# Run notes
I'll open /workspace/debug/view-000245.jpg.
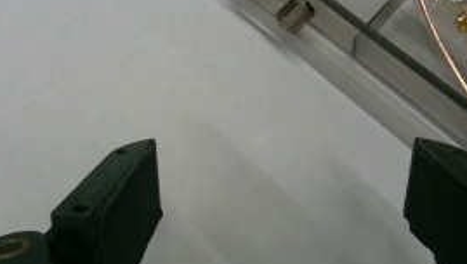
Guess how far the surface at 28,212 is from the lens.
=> 12.3 centimetres
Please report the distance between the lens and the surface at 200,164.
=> 12.7 centimetres
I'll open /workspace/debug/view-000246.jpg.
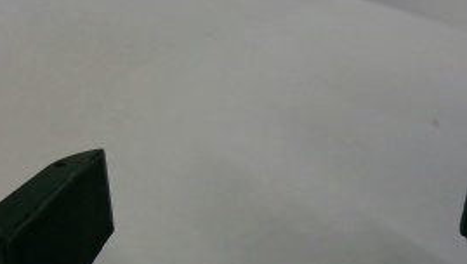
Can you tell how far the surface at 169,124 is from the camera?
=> 17.0 centimetres
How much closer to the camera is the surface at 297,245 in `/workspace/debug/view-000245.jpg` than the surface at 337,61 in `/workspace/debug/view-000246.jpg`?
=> 5.9 centimetres
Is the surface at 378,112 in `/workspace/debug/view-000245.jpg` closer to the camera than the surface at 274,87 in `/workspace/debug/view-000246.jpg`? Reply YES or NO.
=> YES
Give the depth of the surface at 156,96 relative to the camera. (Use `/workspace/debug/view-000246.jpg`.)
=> 18.2 centimetres
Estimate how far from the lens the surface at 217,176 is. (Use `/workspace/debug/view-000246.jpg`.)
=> 15.0 centimetres
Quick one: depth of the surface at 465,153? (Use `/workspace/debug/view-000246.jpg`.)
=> 13.7 centimetres
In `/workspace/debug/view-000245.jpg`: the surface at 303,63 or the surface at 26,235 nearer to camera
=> the surface at 26,235
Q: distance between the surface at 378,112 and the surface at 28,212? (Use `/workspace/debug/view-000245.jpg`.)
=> 12.2 centimetres
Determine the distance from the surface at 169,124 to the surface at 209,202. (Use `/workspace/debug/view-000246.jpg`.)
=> 4.5 centimetres
